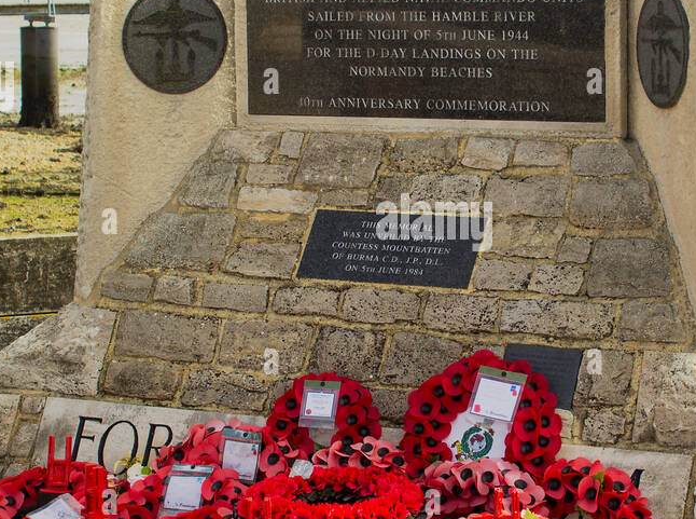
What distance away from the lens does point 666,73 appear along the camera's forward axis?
15.0 ft

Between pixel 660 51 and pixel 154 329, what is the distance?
6.76 feet

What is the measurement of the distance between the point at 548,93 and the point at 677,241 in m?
0.77

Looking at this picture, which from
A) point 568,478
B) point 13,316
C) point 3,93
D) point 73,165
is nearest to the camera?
point 568,478

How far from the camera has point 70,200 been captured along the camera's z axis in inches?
435

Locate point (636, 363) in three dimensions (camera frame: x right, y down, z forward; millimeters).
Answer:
(923, 331, 4484)

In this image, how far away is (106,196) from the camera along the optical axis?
5.43 m

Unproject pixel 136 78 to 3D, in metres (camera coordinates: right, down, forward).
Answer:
(-0.80, -0.68, 5.41)

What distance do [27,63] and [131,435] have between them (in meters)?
9.22

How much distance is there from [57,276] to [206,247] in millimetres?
2627

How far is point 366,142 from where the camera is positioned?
5.25 metres

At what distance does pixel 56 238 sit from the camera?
7.62 metres

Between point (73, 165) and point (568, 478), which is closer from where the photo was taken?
point (568, 478)

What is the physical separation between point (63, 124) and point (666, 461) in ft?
38.5

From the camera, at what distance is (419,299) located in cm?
489

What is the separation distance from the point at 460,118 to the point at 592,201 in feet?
2.08

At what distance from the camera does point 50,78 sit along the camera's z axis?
14.0m

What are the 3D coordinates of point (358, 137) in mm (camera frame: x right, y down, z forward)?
(39, -454, 5282)

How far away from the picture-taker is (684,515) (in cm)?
428

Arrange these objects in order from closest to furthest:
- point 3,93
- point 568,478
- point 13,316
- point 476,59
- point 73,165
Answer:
1. point 568,478
2. point 476,59
3. point 13,316
4. point 73,165
5. point 3,93

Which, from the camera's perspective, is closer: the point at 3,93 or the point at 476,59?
the point at 476,59

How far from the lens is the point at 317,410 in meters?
4.80

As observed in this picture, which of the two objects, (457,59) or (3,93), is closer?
(457,59)
